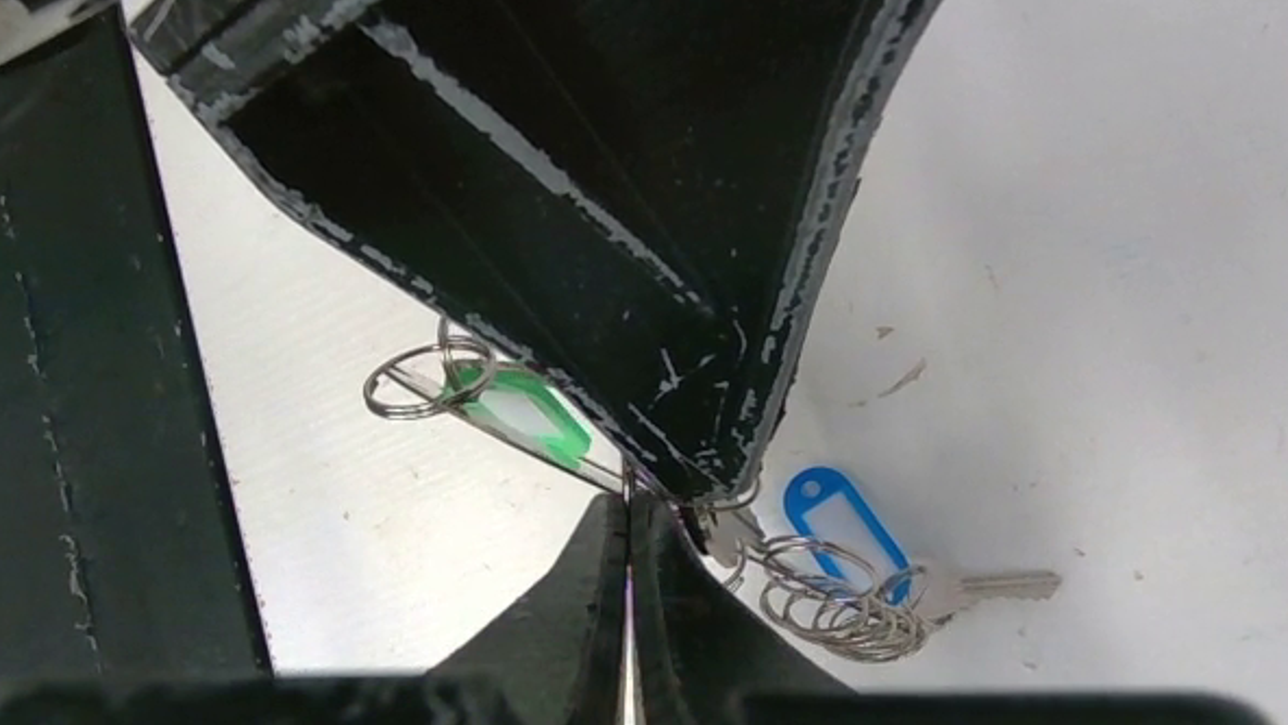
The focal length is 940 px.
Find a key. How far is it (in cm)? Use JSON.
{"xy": [954, 593], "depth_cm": 27.8}
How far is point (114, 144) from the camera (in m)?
0.376
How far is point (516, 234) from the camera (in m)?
0.105
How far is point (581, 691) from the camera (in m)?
0.075
